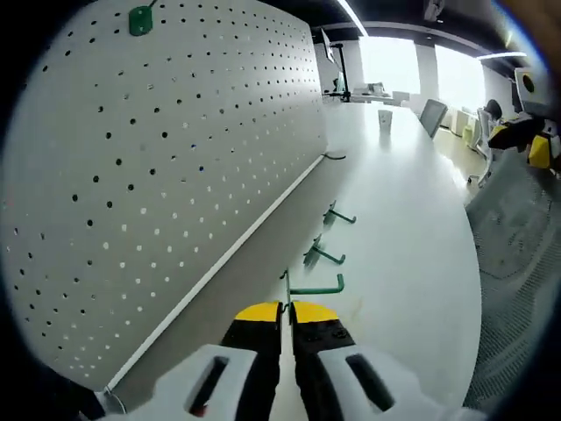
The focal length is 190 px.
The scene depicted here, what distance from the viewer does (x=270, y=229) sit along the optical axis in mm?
282

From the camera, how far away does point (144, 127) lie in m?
0.114

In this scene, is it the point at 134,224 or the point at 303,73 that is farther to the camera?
the point at 303,73

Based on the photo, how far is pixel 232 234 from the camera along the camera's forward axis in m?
0.250

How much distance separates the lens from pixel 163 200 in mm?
152

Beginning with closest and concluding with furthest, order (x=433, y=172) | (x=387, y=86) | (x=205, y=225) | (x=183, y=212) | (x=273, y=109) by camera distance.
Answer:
1. (x=183, y=212)
2. (x=205, y=225)
3. (x=273, y=109)
4. (x=433, y=172)
5. (x=387, y=86)

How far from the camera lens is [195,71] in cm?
13.3

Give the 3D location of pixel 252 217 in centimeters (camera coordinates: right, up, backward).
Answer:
(-4.8, -0.5, -27.9)

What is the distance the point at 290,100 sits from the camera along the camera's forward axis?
0.939 feet

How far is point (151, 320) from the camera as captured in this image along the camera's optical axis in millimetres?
149

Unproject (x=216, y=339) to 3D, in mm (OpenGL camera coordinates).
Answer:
(-72, -134, -156)

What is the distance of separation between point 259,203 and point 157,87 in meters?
0.217

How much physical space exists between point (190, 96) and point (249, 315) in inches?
7.73

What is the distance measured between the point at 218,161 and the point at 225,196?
0.045 metres

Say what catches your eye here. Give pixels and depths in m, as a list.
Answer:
- white table (403, 263): 0.189 m
- green hook (321, 290): 0.188 m
- white pegboard (176, 175): 0.159 m

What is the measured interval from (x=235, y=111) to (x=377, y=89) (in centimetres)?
396.3

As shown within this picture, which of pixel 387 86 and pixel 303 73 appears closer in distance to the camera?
pixel 303 73

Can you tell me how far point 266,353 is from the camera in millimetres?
55
